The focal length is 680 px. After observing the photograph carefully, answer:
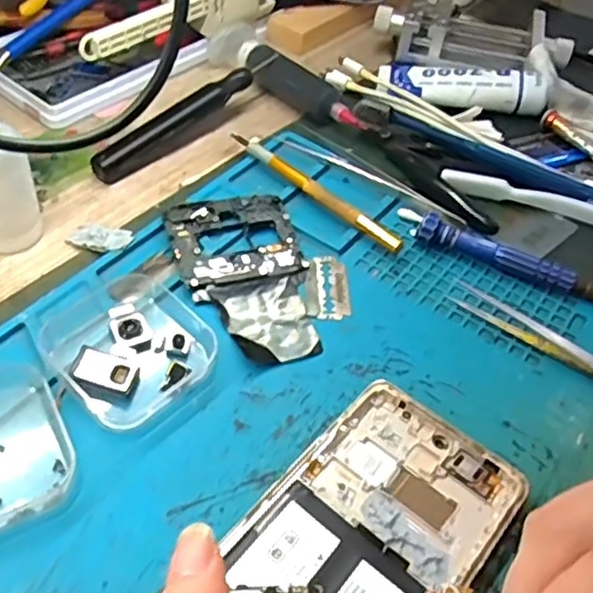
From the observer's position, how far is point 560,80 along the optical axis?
450 mm

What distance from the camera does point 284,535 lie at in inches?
9.75

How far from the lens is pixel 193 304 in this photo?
32.4 centimetres

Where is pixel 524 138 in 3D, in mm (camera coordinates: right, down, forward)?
(148, -103, 445)

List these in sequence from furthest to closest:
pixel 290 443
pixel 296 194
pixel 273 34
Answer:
pixel 273 34, pixel 296 194, pixel 290 443

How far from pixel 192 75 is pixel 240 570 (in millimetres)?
347

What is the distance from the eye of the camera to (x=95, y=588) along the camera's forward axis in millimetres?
236

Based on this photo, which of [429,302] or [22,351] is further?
[429,302]

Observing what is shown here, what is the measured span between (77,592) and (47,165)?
0.810 feet

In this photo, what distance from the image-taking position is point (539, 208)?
0.400m

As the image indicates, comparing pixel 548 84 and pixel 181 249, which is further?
pixel 548 84

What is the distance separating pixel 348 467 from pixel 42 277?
0.180 metres

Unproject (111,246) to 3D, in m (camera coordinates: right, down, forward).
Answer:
(-0.096, -0.026, 0.343)

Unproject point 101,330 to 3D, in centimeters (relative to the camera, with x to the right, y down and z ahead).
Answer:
(-8.8, 1.5, 30.0)

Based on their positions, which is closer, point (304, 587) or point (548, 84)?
point (304, 587)

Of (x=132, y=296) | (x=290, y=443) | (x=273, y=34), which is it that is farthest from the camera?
(x=273, y=34)

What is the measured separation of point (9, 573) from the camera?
23.4cm

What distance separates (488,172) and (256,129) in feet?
0.484

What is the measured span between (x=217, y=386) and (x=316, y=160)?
0.168m

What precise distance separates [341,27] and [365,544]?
39.9 centimetres

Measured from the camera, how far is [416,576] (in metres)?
0.247

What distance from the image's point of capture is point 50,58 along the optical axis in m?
0.468

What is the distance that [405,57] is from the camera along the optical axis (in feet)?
1.613
